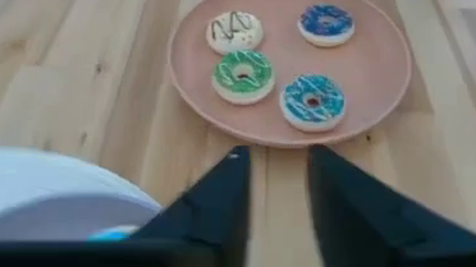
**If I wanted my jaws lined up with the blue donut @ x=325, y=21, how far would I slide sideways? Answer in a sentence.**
Relative to the jaws, the side-to-side position of the blue donut @ x=325, y=21 is 61 millimeters to the right.

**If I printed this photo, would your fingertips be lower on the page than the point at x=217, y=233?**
No.

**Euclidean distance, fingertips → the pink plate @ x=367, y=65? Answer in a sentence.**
Measured from the fingertips, the pink plate @ x=367, y=65 is 260 millimeters away.

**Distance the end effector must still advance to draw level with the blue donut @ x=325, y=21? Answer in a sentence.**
In the pointing direction, the distance still to close between the jaws and the blue donut @ x=325, y=21 is 276 millimeters.

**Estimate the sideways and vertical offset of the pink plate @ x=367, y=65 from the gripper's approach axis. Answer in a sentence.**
To center the pink plate @ x=367, y=65 on the tool axis, the gripper moves 92 millimeters to the right and 42 millimeters down.

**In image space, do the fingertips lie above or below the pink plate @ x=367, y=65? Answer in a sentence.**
The fingertips appear below the pink plate @ x=367, y=65 in the photo.

